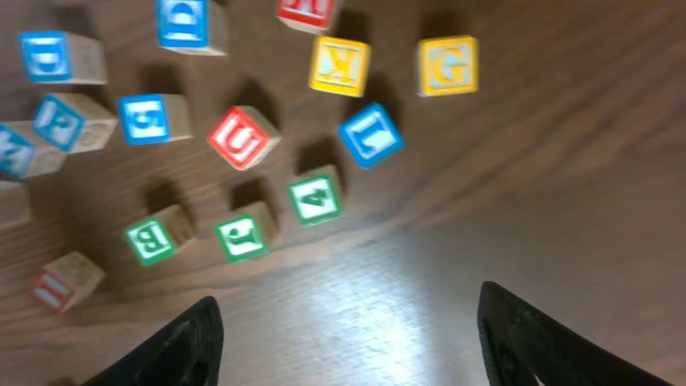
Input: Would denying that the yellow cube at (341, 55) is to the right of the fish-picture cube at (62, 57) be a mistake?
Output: yes
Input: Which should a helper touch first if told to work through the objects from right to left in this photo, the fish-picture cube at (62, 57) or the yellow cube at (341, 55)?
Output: the yellow cube
